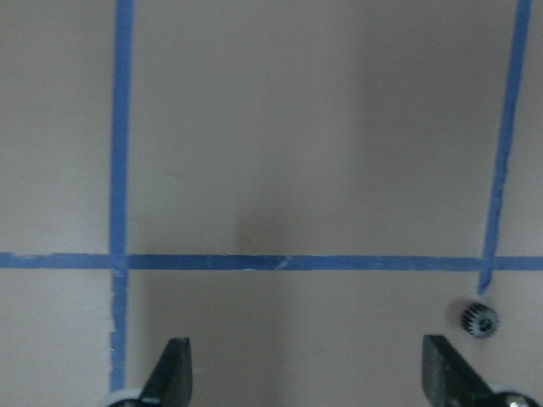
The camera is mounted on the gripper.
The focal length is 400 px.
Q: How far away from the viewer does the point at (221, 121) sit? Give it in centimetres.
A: 23.8 centimetres.
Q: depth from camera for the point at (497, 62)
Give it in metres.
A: It's roughly 0.246 metres from the lens.
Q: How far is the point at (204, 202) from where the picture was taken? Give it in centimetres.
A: It's roughly 24.6 centimetres from the lens.
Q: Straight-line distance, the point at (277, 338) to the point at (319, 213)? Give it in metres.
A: That's roughly 0.091 metres.
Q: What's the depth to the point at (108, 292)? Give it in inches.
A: Roughly 9.9 inches from the viewpoint.
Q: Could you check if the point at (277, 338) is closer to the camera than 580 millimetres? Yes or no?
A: yes
